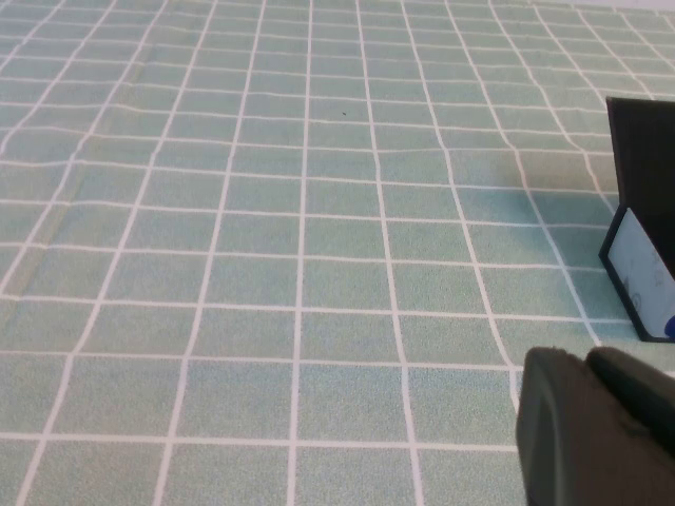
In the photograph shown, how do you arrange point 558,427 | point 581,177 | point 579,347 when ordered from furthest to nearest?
point 581,177 > point 579,347 > point 558,427

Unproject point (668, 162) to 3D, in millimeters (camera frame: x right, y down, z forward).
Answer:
(179, -54, 344)

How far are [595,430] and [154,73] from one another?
1.625 feet

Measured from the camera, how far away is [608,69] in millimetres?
577

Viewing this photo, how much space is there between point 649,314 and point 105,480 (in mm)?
255

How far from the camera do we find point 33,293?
0.314m

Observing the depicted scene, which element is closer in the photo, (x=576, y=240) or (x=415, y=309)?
(x=415, y=309)

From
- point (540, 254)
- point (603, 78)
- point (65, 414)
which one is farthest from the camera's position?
point (603, 78)

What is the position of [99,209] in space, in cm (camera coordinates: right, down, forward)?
(-13.5, -3.1, 37.0)

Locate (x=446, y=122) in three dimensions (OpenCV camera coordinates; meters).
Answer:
(0.085, -0.105, 0.480)

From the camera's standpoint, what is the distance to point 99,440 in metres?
0.253

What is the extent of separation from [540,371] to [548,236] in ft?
0.927

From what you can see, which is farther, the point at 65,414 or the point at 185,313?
the point at 185,313

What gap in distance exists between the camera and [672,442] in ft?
0.282

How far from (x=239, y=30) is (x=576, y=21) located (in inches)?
13.78

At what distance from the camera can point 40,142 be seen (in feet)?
1.387

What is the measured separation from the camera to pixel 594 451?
0.084 metres

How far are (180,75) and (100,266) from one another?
23.8 centimetres

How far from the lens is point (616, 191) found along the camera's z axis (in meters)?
0.417

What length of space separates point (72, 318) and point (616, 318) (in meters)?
0.266

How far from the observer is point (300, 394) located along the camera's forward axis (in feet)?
0.902

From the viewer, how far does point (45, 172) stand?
0.397 m
